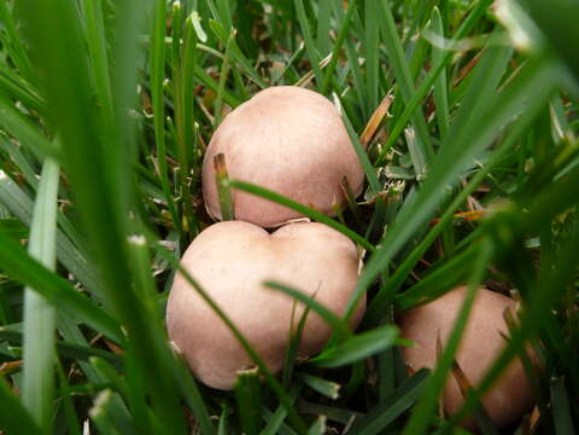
Please compare the dry brown grass blade seen at (376, 120) and the pale pink mushroom cap seen at (258, 303) and say which is nearer to the camera. The pale pink mushroom cap
How wide does the hand have to open to take the dry brown grass blade seen at (376, 120) (m)? 0.003 m
Not the length, the width: how wide is the grass blade seen at (41, 306) (m)? 0.005 m
closer one? the mushroom cluster seen at (256, 255) / the green grass blade seen at (461, 154) The green grass blade
Planning a pinch grasp on the pale pink mushroom cap seen at (258, 303): how wide is it (m)? 0.036 m
What is the true 3D distance from the grass blade seen at (41, 306) to the dry brown grass blade seen at (376, 120) (m)? 0.091 m
